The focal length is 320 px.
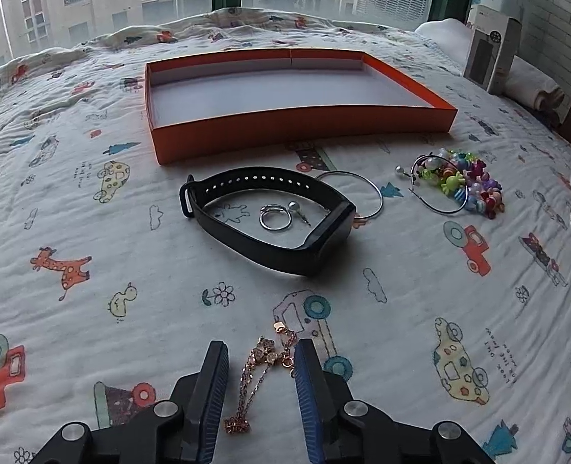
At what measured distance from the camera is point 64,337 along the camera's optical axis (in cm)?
12.0

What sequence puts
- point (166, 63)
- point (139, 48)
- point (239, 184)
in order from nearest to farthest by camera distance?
point (239, 184)
point (166, 63)
point (139, 48)

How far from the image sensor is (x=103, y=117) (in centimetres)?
27.2

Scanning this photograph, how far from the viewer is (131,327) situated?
13.0 cm

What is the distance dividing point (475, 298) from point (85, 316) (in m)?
0.214

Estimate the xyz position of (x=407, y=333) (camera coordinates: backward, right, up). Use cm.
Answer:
(-14.0, 6.1, -4.8)

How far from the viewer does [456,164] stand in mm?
224

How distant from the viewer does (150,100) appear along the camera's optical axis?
26.9 centimetres

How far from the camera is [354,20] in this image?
2.120ft

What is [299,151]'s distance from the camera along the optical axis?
0.239 m

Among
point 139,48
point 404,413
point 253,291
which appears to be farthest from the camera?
point 139,48

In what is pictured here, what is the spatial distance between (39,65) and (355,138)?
1.782ft

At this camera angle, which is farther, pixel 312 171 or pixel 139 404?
pixel 312 171

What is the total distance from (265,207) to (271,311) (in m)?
0.068

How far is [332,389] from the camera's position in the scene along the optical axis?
85 millimetres

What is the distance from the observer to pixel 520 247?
19.3 cm

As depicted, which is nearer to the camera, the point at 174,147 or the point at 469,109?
the point at 174,147

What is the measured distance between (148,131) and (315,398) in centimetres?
25.5

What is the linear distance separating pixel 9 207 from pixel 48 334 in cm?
13.9

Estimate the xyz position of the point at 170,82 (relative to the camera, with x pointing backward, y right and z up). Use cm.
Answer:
(-33.1, -13.4, 18.4)

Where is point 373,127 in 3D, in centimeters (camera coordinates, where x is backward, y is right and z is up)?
(-26.6, 7.9, 9.5)

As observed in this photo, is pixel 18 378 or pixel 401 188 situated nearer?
pixel 18 378

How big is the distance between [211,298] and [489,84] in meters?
0.647
